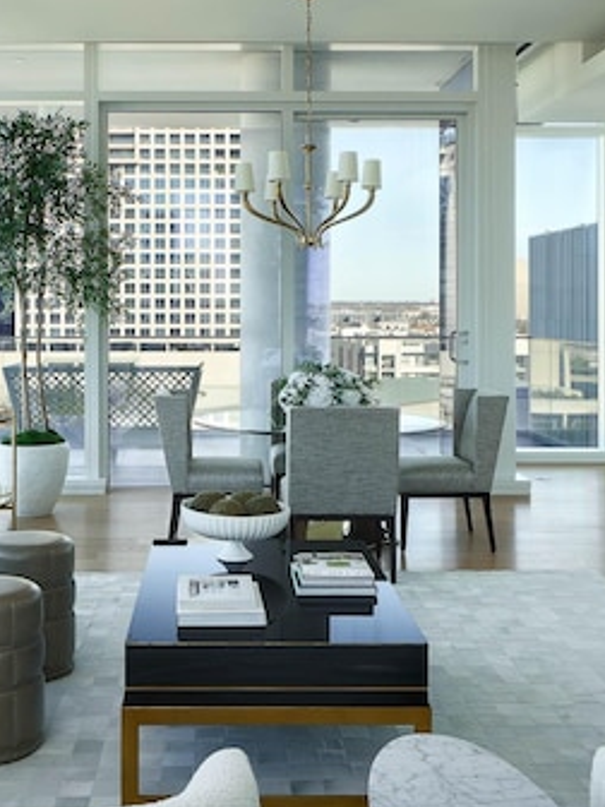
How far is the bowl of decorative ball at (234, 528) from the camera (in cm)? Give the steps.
Edge pixels: (180, 519), (287, 519)
Actual size ≈ 37.1 cm
Size in pixels = 287 − 180 = 107 px
Focal length ≈ 1100 px
Depth = focal length × actual size / size in pixels = 1100 × 37.1 / 107 = 381.4 cm
